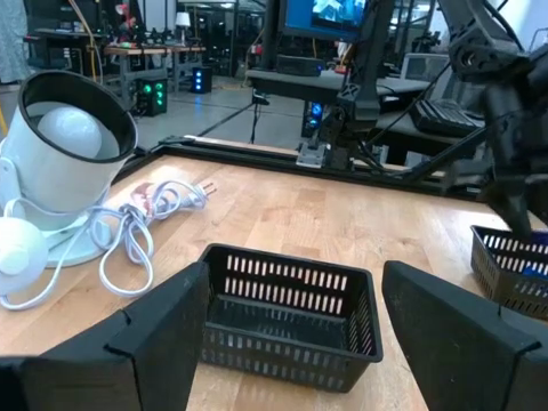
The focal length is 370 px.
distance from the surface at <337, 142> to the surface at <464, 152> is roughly 0.24 m
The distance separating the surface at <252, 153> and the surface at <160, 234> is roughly 0.40 m.
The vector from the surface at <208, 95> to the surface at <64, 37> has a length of 1.82 m.
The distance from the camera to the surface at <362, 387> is 0.29 m.
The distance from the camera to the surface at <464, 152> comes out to 0.72 m.
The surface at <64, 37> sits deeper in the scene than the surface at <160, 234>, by 3.08 m.
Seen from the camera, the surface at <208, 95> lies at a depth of 4.93 m.
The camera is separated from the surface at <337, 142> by 0.73 m.
